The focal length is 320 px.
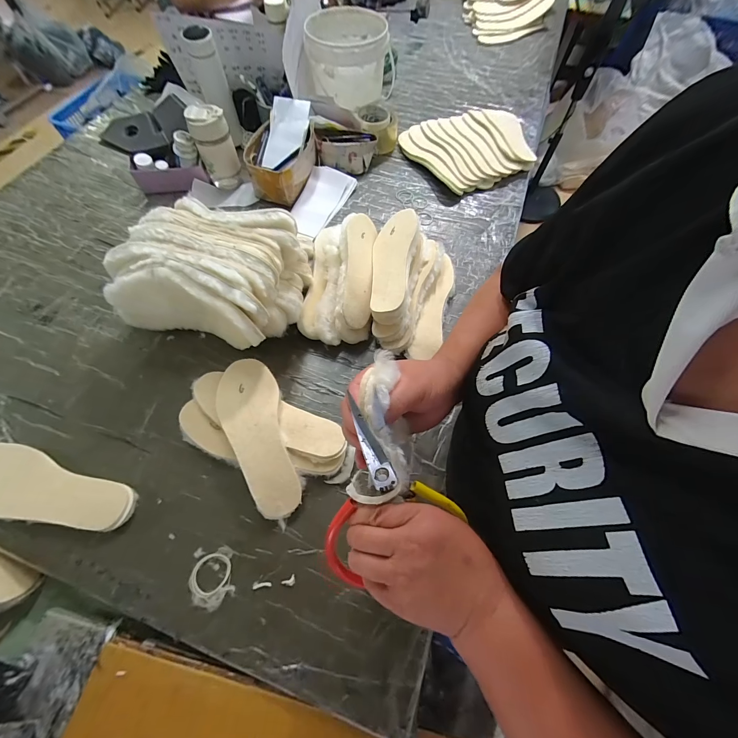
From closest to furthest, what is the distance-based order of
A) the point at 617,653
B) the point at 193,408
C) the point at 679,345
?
the point at 679,345 → the point at 617,653 → the point at 193,408

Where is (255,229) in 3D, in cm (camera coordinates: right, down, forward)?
(-18.5, -22.7, 52.0)

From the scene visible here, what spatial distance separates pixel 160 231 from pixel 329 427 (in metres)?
0.407

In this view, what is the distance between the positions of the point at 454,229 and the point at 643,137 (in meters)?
0.588

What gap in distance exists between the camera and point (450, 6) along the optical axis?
123.2 centimetres

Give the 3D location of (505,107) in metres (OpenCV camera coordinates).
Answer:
(0.415, -0.798, 0.972)

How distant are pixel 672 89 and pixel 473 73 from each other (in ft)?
5.093

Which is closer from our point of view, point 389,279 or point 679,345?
point 679,345

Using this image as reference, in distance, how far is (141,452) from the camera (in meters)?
0.516

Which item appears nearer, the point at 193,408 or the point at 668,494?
the point at 668,494

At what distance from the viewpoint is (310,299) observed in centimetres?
60.9

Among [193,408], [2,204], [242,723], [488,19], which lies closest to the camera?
[242,723]

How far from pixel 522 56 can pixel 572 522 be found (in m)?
1.518

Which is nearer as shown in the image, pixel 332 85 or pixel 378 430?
pixel 378 430

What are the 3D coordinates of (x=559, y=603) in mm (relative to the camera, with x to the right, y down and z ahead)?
(124, 153, 208)

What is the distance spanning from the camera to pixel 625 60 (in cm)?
185.9

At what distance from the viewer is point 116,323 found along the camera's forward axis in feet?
2.034

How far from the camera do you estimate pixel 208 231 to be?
0.511 metres

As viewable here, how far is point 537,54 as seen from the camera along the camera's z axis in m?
1.106

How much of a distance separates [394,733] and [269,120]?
1154 millimetres

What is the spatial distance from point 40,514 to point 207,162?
2.489ft

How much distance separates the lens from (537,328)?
25.0 centimetres

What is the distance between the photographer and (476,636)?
222 mm
